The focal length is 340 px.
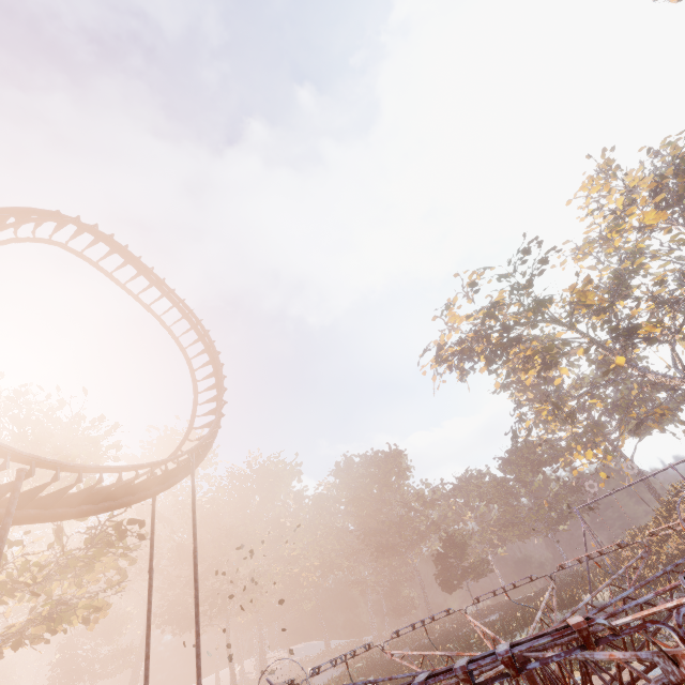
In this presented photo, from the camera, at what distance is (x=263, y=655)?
180 feet

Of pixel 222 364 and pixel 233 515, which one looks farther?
pixel 233 515

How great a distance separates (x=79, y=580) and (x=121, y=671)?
4523cm

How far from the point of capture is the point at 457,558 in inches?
1639

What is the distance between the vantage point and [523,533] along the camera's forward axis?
2061 inches

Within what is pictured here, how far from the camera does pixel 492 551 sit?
197ft

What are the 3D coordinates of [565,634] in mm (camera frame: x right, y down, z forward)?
(1381, 1805, 2119)

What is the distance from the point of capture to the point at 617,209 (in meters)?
39.0

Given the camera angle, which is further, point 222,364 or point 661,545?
point 661,545

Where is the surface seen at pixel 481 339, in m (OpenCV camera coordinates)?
(13.61, -0.26, 33.62)

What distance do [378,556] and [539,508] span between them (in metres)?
25.3

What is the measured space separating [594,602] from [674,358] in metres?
20.6

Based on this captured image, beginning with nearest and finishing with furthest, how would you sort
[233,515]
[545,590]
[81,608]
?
1. [81,608]
2. [545,590]
3. [233,515]

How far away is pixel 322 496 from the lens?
77.9m

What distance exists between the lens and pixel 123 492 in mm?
11828

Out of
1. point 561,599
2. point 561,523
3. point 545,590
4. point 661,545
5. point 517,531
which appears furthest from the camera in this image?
point 517,531

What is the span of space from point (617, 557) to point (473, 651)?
21.0m

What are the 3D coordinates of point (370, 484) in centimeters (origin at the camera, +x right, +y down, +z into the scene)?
(501, 2506, 6053)

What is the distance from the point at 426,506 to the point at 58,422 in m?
50.0

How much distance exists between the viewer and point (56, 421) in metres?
20.9

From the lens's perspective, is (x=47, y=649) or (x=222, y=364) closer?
(x=222, y=364)

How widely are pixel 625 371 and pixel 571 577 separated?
28.7 meters

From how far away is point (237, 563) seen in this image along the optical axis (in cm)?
5159
